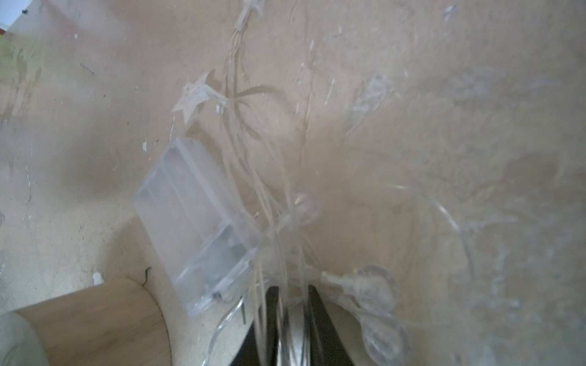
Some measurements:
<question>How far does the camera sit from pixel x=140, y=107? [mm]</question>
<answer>138 millimeters</answer>
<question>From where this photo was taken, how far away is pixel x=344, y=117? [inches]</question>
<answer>3.5 inches</answer>
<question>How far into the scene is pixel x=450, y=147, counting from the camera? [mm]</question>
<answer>74 millimeters</answer>
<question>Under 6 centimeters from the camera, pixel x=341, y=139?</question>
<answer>nope</answer>
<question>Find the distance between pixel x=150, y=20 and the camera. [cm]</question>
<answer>13.9 centimeters</answer>
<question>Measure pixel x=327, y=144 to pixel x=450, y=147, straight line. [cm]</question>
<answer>4.5 centimeters</answer>
